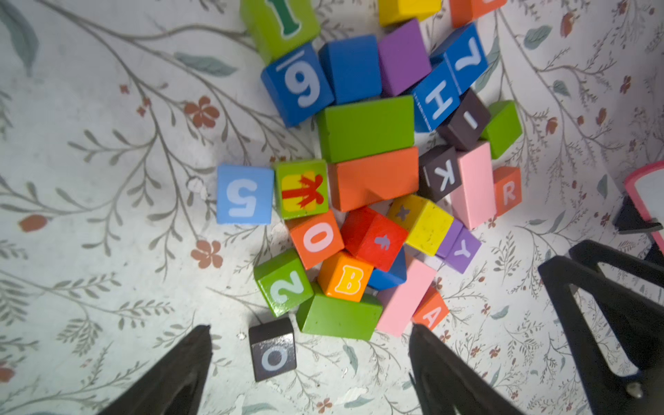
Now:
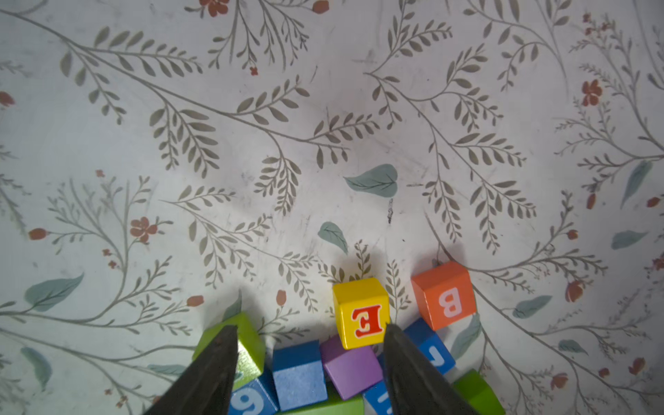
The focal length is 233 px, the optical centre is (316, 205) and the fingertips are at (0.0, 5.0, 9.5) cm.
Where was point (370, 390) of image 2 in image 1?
[419, 86]
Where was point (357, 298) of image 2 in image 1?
out of view
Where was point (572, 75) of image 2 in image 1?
out of view
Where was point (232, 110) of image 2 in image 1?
out of view
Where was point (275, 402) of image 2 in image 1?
[331, 90]
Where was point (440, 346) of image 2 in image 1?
[477, 39]
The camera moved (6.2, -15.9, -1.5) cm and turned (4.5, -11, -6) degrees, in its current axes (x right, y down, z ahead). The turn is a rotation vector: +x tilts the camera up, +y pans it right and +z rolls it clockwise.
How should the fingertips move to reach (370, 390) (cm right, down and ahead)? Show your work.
In image 1: (419, 86)
Lens distortion: small
With the camera's turn undone = (419, 86) rotated by (-4.5, 11, 6) degrees = (485, 111)
Shift in y = 111 - 390 = -279 px
Pixels from centre = 111 - 205 = -94 px
Depth = (focal length * move down - pixels from centre * move ahead) / shift = (233 * (-15.9) - (-94) * (-1.5)) / (-279) = (-3704.7 - 141) / (-279) = -3845.7 / (-279) = 13.8 cm
Right of the camera ≈ 3.3 cm
Down from the camera ≈ 10.3 cm
Offset = (right, down, depth) - fingertips = (3.3, 10.3, 13.8) - (0.0, 5.0, 9.5) = (3.3, 5.3, 4.3) cm
If I closed now, would that point be between the fingertips? no
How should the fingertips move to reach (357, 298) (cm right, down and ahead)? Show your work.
In image 1: out of view, so can't triangulate
Depth by eye ≈ 13.3 cm
Right of the camera ≈ 2.4 cm
Down from the camera ≈ 5.0 cm
Offset = (right, down, depth) - fingertips = (2.4, 5.0, 13.3) - (0.0, 5.0, 9.5) = (2.4, 0.0, 3.8) cm
If I closed now, would that point be between the fingertips? no
